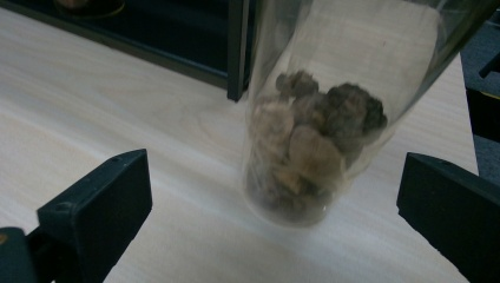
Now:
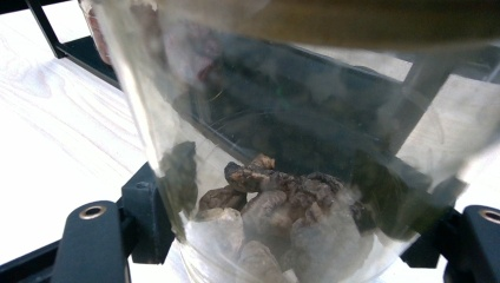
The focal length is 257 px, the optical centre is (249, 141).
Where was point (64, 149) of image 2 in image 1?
out of view
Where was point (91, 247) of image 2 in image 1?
on the gripper
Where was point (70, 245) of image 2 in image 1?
on the gripper
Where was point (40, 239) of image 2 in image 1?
out of view
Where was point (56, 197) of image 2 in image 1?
out of view
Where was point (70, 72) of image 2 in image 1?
out of view
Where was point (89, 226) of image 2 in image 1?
on the gripper
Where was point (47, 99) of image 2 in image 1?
out of view
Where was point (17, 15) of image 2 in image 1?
out of view
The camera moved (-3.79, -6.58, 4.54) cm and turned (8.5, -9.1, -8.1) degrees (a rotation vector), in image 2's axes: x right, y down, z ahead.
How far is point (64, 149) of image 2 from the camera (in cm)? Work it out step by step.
In image 1: out of view, so can't triangulate
Depth by eye ≈ 21.8 cm
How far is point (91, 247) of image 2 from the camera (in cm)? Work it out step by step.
In image 1: it moves with the camera, so can't triangulate
Depth by eye ≈ 5.2 cm
